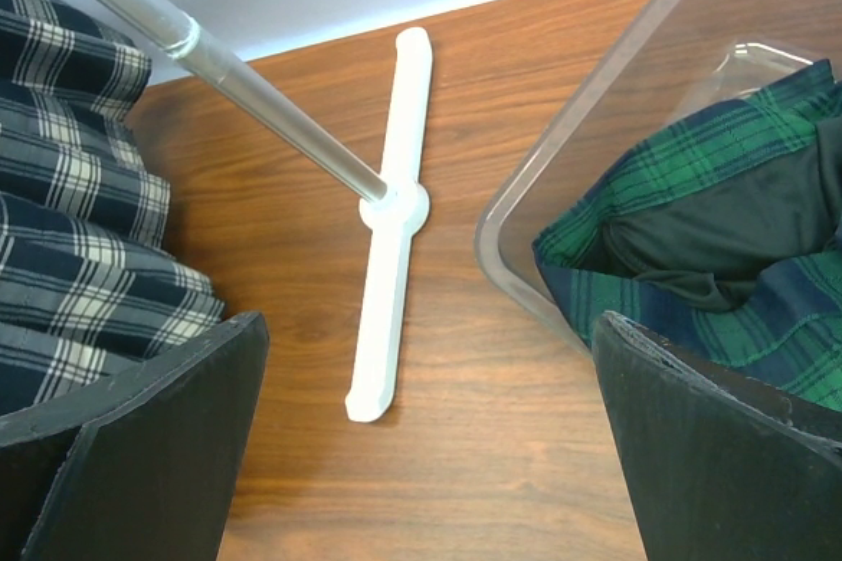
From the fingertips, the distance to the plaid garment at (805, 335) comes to 0.224 metres.
